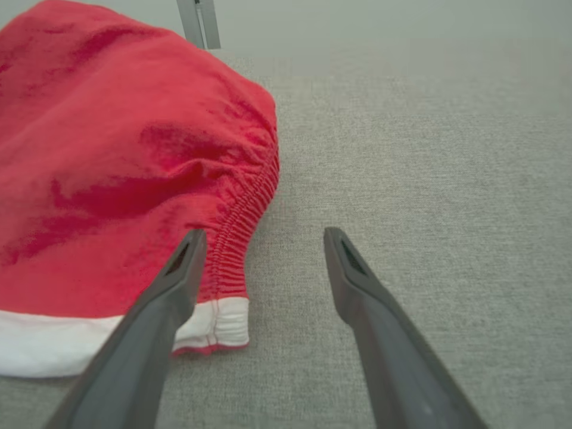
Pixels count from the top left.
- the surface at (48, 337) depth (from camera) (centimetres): 11
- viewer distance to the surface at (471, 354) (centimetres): 13
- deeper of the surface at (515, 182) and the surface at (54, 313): surface at (515, 182)
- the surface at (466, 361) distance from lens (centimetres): 13
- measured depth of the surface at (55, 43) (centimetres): 14
